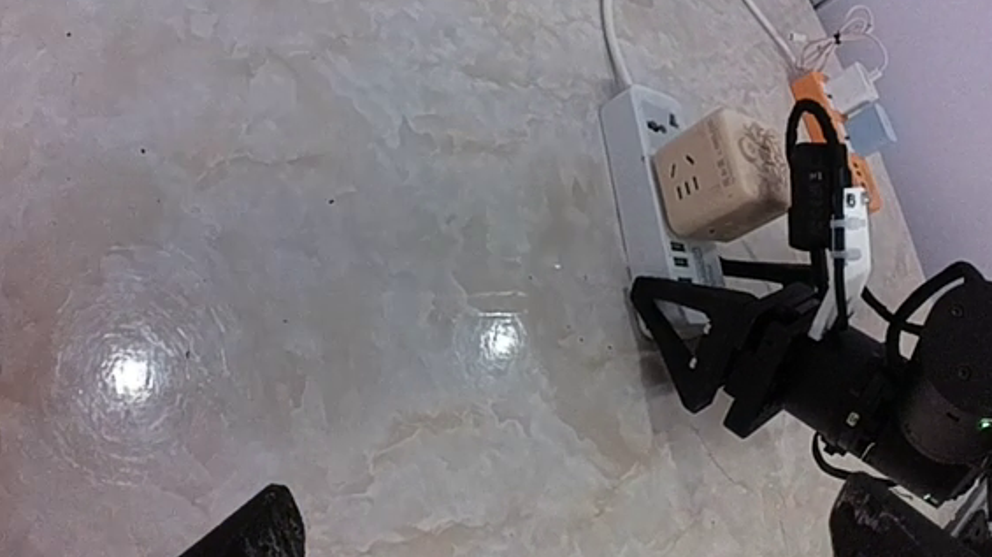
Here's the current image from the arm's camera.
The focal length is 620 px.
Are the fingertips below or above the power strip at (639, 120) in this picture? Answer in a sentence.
In the picture, the fingertips are below the power strip at (639, 120).
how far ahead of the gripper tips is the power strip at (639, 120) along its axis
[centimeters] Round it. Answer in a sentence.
Along the gripper's pointing direction, the power strip at (639, 120) lies ahead of the fingertips by 30 centimeters.
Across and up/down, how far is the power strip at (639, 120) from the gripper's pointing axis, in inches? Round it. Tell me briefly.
The gripper should go 2 inches right and 1 inch down.
